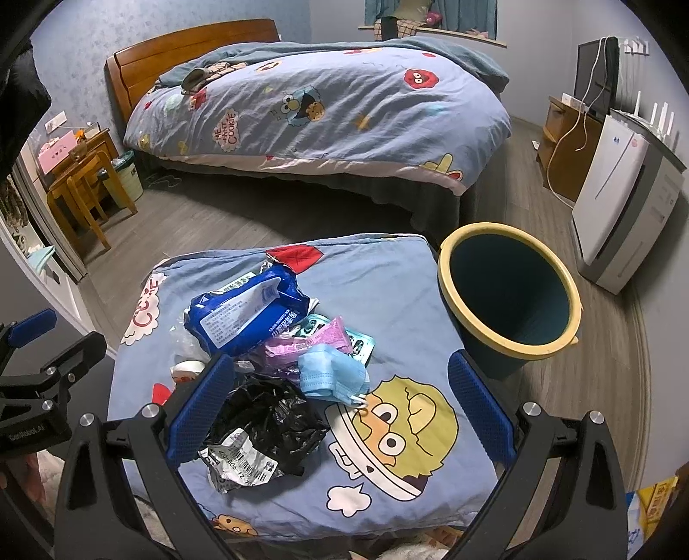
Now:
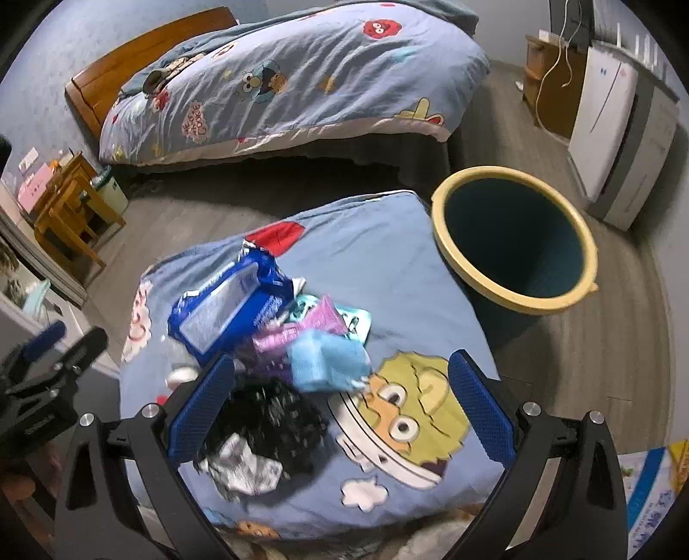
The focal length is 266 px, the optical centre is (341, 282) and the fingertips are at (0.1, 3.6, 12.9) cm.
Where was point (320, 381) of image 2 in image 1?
[326, 390]
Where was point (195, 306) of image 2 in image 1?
[218, 304]
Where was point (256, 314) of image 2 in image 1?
[273, 323]
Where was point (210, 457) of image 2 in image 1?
[211, 447]
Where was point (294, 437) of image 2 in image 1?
[295, 438]
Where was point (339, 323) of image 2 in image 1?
[346, 343]
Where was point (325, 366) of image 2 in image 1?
[333, 378]
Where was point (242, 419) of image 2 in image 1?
[249, 414]
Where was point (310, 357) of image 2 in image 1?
[321, 367]
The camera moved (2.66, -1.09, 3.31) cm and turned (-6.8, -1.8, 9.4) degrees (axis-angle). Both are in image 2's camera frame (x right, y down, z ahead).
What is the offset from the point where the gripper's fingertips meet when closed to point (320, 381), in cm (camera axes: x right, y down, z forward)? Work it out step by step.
In image 1: (326, 390)
Lens distortion: too large to triangulate
Depth ≈ 21.6 cm
Right of the camera ≈ -1.8 cm
Down from the camera ≈ 8.5 cm
From the fingertips = (right, down, depth) − fingertips = (-1.8, 8.5, 21.6) − (0.1, 3.6, 12.9) = (-1.9, 4.9, 8.7) cm
Would closing now pinch that exact spot? no
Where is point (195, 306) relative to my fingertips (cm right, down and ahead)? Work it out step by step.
In image 1: (218, 304)
Lens distortion: too large to triangulate
Depth ≈ 23.7 cm
Right of the camera ≈ -14.7 cm
Down from the camera ≈ 2.4 cm
From the fingertips = (right, down, depth) − fingertips = (-14.7, 2.4, 23.7) − (0.1, 3.6, 12.9) = (-14.8, -1.2, 10.8) cm
Would closing now pinch that exact spot? no
